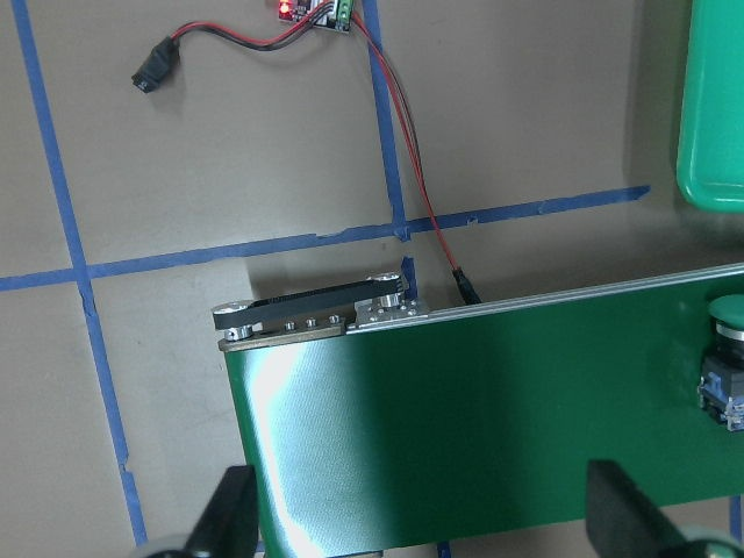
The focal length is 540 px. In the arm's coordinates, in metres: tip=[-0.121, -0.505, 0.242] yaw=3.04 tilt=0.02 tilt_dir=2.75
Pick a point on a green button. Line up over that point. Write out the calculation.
Green button: pixel (724, 305)
Spot straight below the gripper: (390, 340)
Error right in the image ≈ 0.205 m
Error up in the image ≈ 0.018 m
Image right, in the arm's axes = (cos(yaw), sin(yaw)) = (cos(3.04), sin(3.04)) = (-0.995, 0.101)
Image up, in the arm's axes = (-sin(yaw), cos(yaw)) = (-0.101, -0.995)
Move = error right · image right + error up · image up = 0.205 · (-0.995, 0.101) + 0.018 · (-0.101, -0.995) = (-0.206, 0.003) m
Goal = tip + move = (-0.121, -0.505) + (-0.206, 0.003) = (-0.327, -0.502) m
Distance to move = √((-0.206)² + 0.003²) = 0.206 m
Lined up before the move (within 0.02 m)? 0.206 ≥ 0.02, so no
